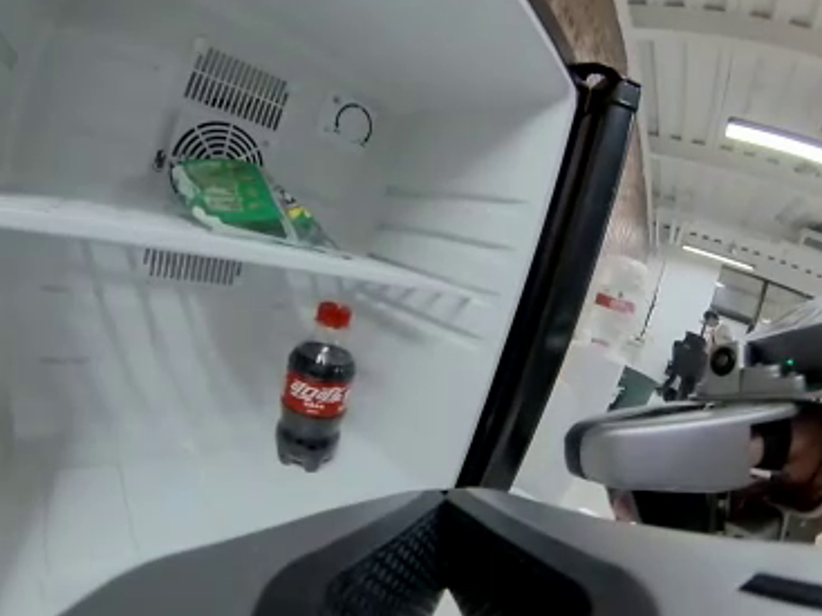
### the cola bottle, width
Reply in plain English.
It's about 1.9 inches across.

